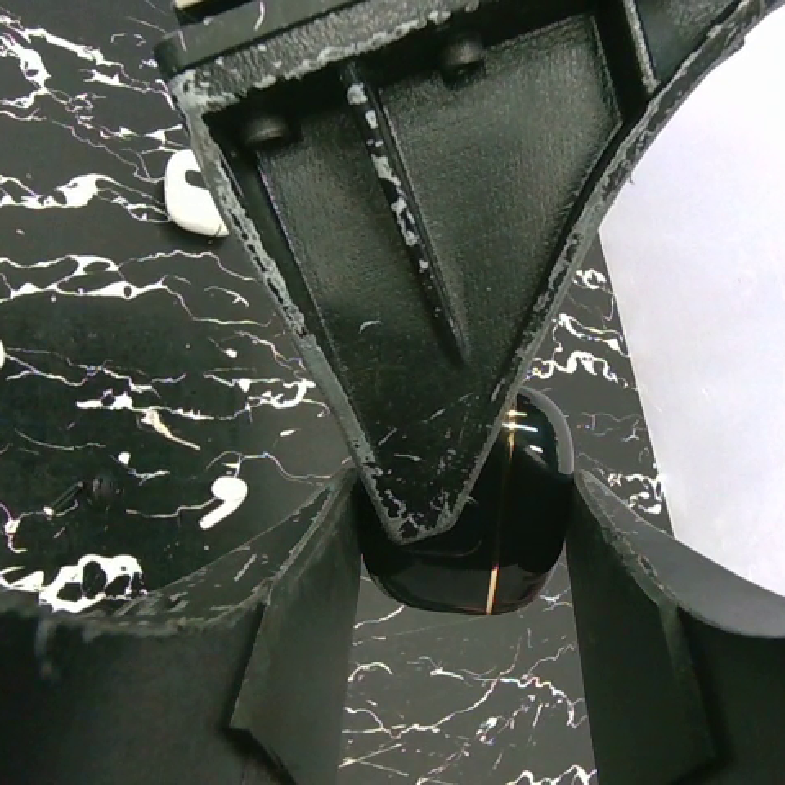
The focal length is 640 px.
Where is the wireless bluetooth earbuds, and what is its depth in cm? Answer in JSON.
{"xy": [224, 499], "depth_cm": 36.2}
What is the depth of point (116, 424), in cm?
33.6
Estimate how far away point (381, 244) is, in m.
0.100
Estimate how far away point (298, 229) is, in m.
0.098
